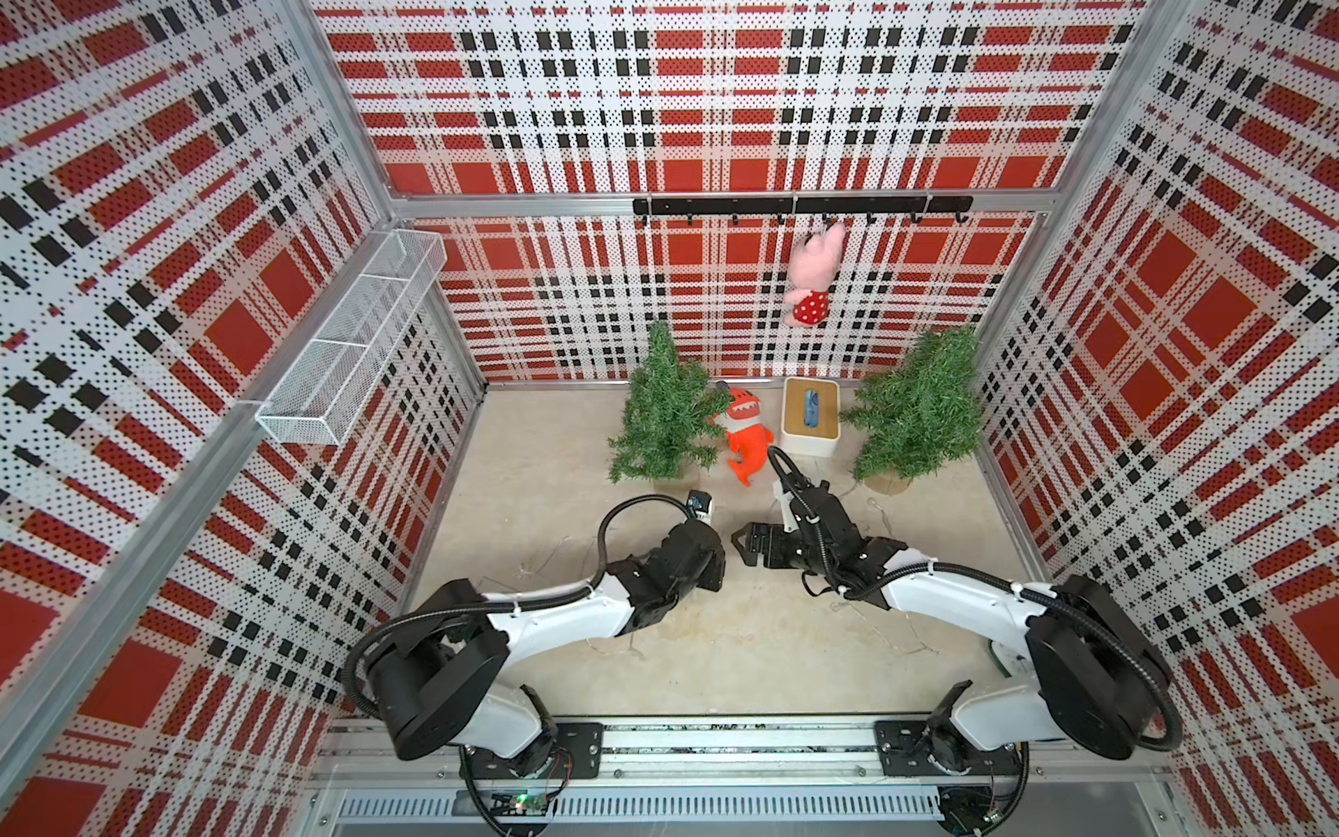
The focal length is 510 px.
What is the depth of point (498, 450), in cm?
113.1
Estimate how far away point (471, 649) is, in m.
0.432
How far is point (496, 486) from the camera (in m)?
1.068
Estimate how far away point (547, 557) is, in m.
0.955
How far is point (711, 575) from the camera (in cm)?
76.9
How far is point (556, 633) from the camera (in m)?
0.513
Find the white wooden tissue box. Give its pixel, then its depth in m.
(811, 425), 1.089 m
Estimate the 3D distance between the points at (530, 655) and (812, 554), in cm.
39.7
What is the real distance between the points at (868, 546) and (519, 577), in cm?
61.1
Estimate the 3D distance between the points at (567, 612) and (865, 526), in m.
0.645
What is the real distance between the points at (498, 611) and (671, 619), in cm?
45.7
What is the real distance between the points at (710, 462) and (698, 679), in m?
0.347
